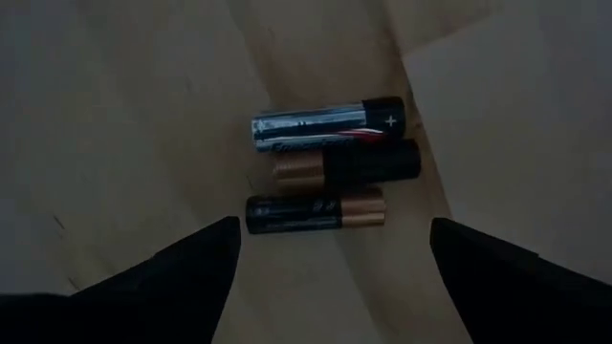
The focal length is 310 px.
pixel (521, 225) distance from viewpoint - 11.9 centimeters.
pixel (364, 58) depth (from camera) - 10.3 centimeters.
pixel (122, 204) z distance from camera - 11.9 centimeters.
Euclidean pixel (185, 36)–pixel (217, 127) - 3.1 centimeters.
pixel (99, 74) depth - 10.6 centimeters.
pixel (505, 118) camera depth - 10.8 centimeters.
